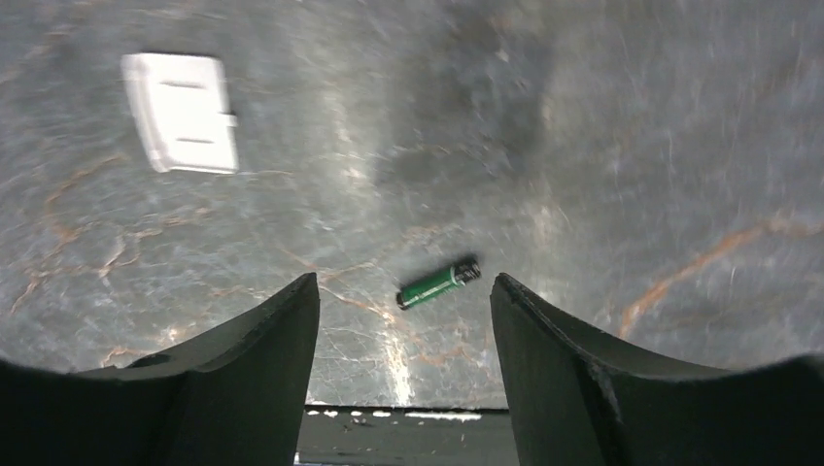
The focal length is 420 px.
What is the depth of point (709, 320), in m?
0.196
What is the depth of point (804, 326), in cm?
19.1
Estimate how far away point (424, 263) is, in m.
0.201
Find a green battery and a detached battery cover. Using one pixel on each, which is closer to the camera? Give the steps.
Green battery: at (462, 272), depth: about 19.9 cm
Detached battery cover: at (176, 83), depth: about 16.9 cm
Comparison: 16.9 < 19.9
Closer: detached battery cover
